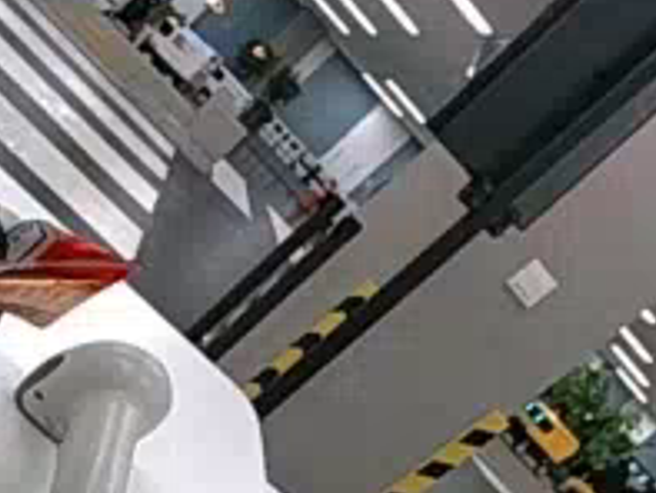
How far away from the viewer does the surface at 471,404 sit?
252.8 centimetres from the camera.

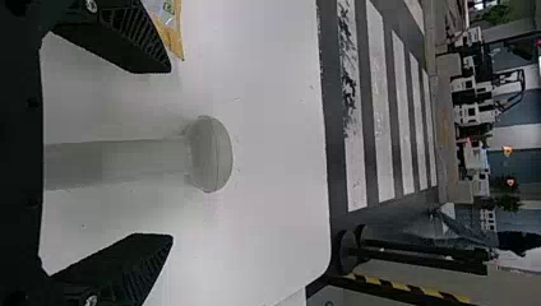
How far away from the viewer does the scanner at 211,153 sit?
20.9 centimetres from the camera.

